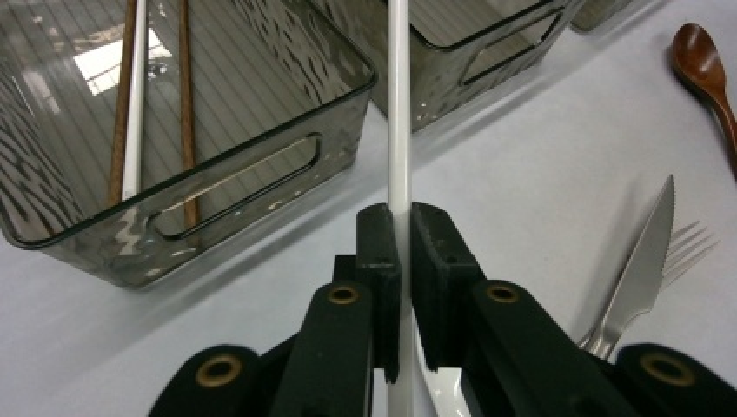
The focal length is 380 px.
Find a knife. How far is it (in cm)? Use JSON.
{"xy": [633, 297], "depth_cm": 21.5}
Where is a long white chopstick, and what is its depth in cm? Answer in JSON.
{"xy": [400, 72], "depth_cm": 9.8}
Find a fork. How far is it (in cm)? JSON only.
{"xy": [689, 247], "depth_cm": 25.0}
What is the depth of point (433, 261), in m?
0.078
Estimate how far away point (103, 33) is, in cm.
25.6
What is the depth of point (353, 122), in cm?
19.2
